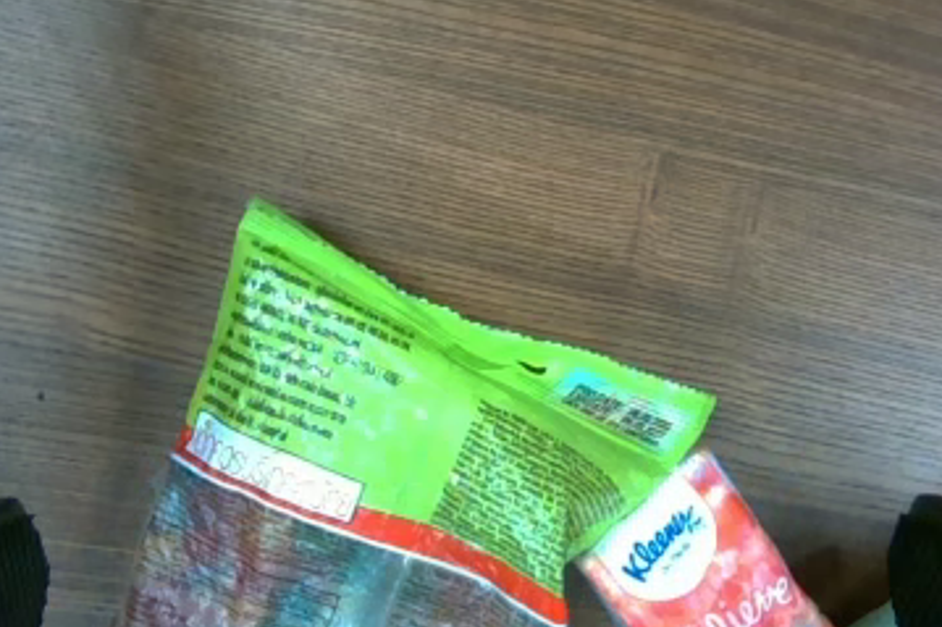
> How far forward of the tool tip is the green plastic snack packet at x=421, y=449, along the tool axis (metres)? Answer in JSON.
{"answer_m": 0.105}
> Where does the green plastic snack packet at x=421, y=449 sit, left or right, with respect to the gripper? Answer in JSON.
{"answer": "left"}
